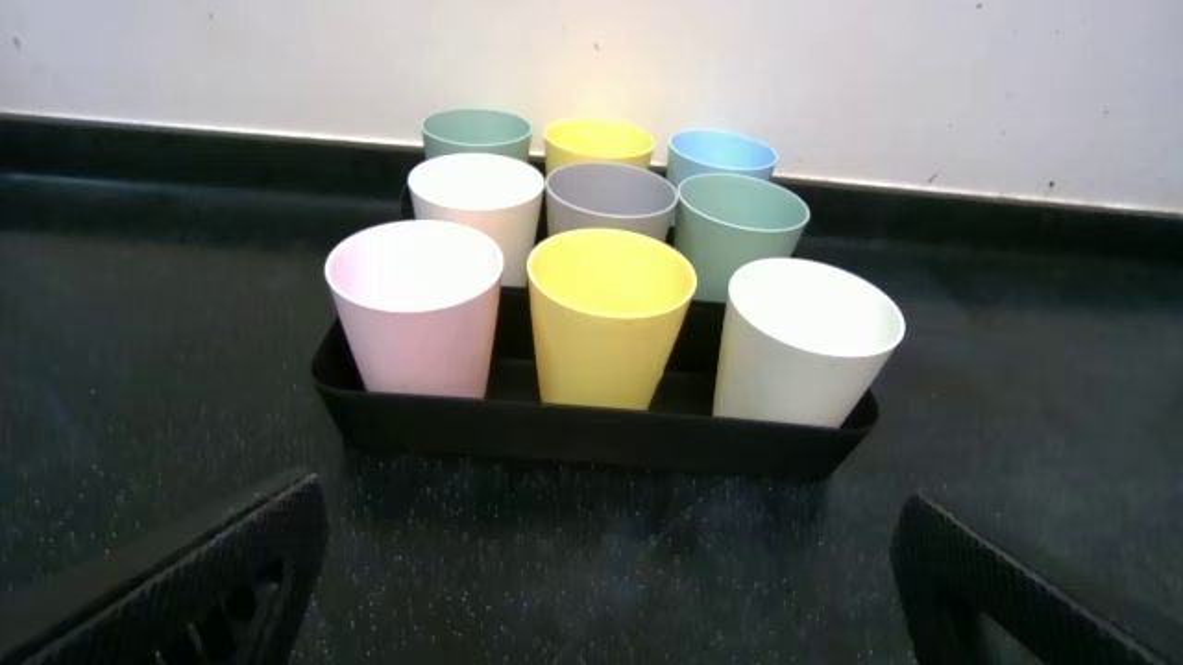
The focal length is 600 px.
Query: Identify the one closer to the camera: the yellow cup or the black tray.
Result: yellow cup
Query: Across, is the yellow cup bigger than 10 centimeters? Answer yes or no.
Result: no
